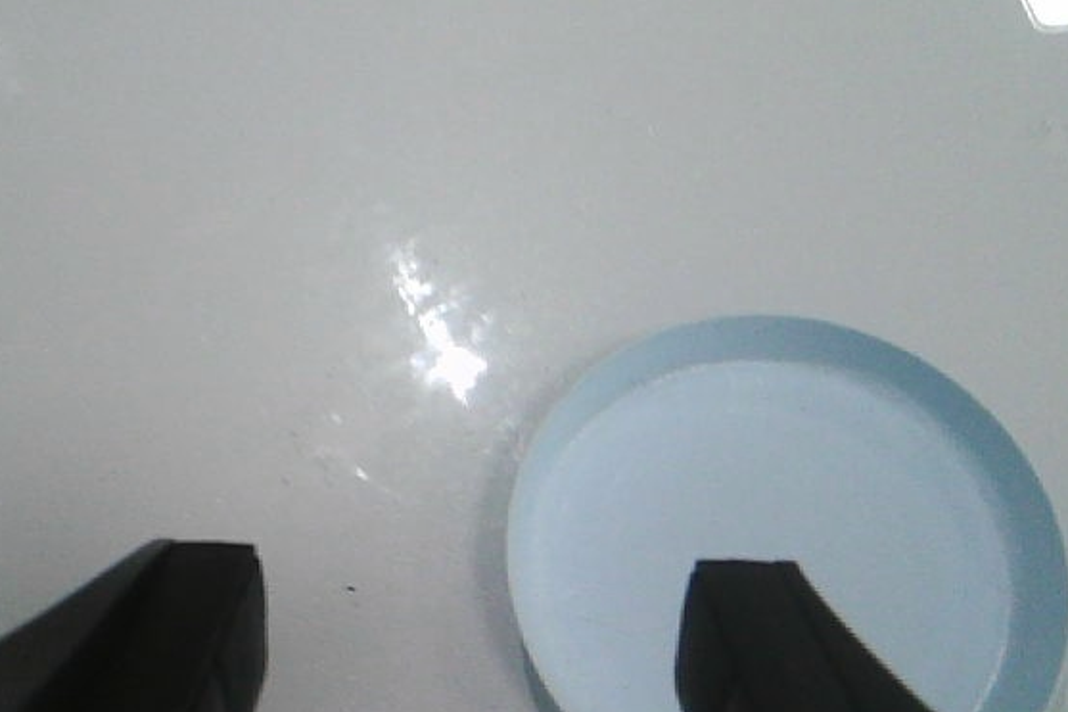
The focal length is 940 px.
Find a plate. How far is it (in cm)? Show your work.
Pixel: (760, 434)
Opposite edges: (514, 606), (1049, 505)
Size in the image = √((1049 - 514)² + (606 - 505)²) = 544 px
Real size ≈ 19.2 cm
Distance = focal length · real size / size in the image = 940 · 19.2 / 544 = 33.2 cm
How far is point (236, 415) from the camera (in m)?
0.39
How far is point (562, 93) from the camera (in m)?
0.45
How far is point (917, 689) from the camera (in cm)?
31.8
